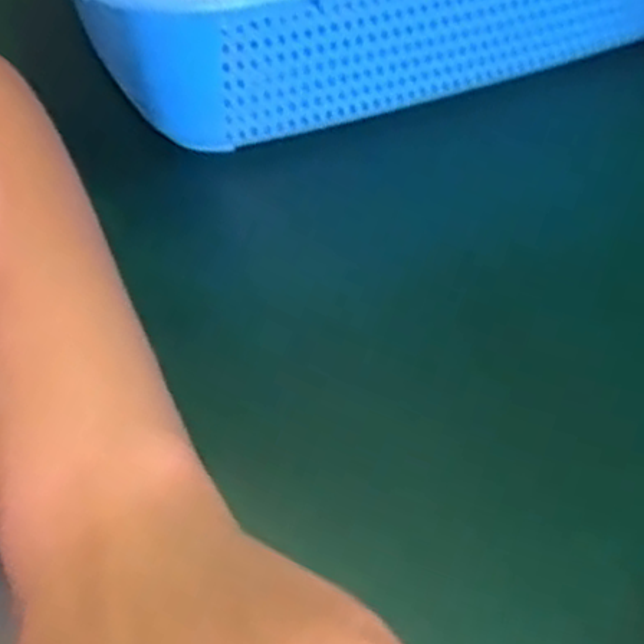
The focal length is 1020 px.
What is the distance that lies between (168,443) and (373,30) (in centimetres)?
17.9

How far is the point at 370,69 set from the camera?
1.182 ft

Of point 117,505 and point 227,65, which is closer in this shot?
point 117,505

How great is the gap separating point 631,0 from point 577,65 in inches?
1.28

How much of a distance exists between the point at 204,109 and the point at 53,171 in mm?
76

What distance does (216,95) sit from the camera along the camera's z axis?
1.140 feet

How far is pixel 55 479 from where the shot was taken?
232mm

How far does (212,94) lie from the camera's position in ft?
1.136

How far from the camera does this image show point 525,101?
16.41 inches

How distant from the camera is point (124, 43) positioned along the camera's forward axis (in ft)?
1.136

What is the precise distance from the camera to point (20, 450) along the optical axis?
9.27 inches

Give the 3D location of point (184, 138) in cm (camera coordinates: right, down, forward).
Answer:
(-5.0, -6.7, 36.7)

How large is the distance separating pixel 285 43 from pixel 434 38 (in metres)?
0.057

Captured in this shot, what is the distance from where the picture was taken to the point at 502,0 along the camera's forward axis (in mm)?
357

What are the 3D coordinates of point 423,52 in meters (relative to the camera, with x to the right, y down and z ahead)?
(0.036, -0.097, 0.364)

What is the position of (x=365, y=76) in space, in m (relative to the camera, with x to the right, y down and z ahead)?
(0.016, -0.088, 0.362)

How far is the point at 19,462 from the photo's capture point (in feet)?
0.769

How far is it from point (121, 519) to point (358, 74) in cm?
19.7

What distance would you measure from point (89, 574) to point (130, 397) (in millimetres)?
45
